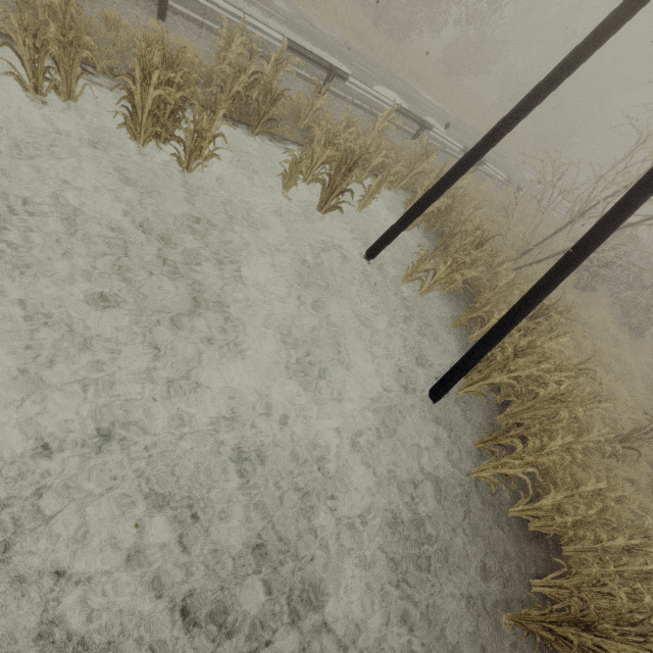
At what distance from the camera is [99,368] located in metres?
4.09

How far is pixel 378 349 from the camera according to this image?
22.5 ft

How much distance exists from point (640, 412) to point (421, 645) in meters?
13.2

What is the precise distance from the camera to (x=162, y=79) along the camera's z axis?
537 centimetres

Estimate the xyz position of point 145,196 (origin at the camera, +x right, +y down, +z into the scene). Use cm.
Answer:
(-323, -232, 583)

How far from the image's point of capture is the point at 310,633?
12.4 ft

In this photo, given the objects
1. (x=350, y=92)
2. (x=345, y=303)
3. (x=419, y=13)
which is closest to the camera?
(x=345, y=303)

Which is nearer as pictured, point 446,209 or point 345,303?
point 345,303

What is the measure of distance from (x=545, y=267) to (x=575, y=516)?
12681 mm

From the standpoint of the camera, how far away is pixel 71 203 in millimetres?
5035

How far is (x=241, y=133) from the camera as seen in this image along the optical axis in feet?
27.0

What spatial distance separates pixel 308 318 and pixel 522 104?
504 cm

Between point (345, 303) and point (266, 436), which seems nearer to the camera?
point (266, 436)

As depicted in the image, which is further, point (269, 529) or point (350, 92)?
point (350, 92)

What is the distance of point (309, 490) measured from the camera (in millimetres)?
4625

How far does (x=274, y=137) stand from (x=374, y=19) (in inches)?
835

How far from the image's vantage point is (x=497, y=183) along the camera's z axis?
1956cm

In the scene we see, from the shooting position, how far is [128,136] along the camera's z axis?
6352 millimetres

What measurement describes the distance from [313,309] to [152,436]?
11.7ft

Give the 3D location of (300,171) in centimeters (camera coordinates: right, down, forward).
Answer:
(-60, -355, 751)

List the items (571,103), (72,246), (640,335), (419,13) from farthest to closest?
(571,103), (419,13), (640,335), (72,246)

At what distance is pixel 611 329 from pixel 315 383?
53.9 ft

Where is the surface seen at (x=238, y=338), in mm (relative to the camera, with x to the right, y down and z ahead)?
(-1436, 191, 5312)
